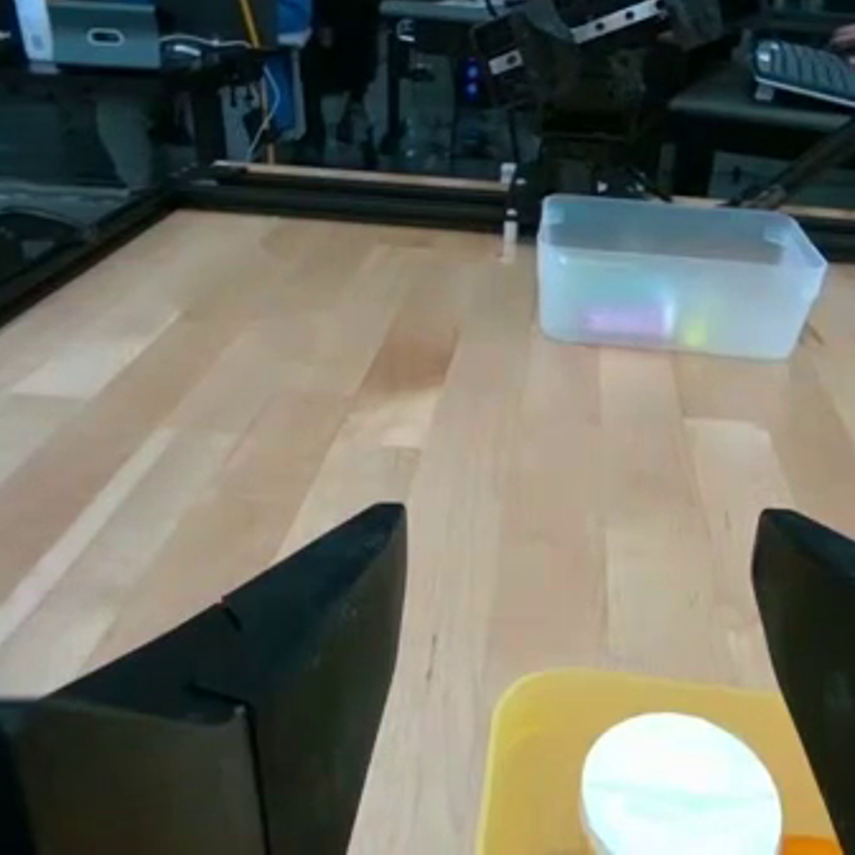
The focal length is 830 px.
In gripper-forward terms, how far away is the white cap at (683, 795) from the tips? 5.3 cm
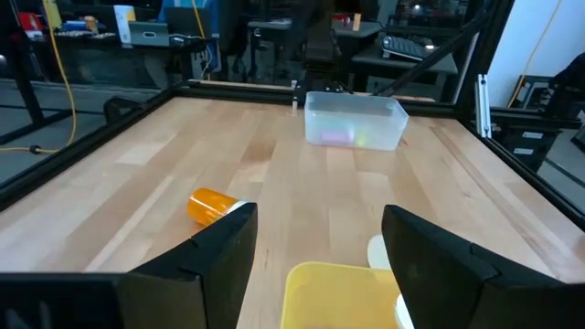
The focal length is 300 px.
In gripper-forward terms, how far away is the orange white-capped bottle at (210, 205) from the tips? 19.8 cm
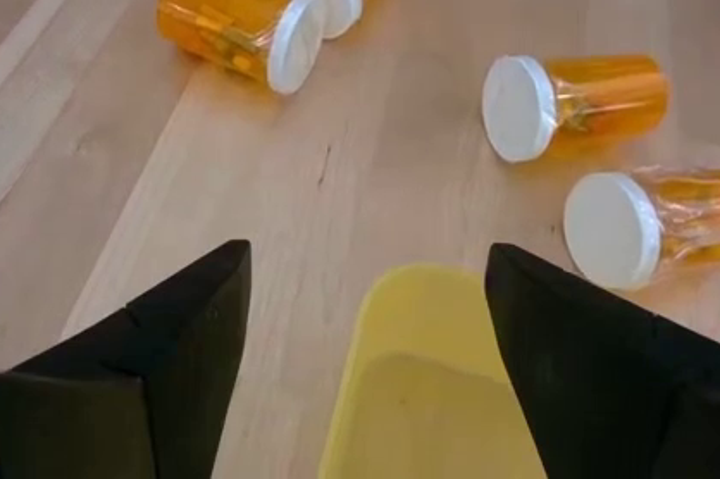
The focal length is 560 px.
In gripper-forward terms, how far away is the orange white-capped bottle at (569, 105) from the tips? 13.1 cm
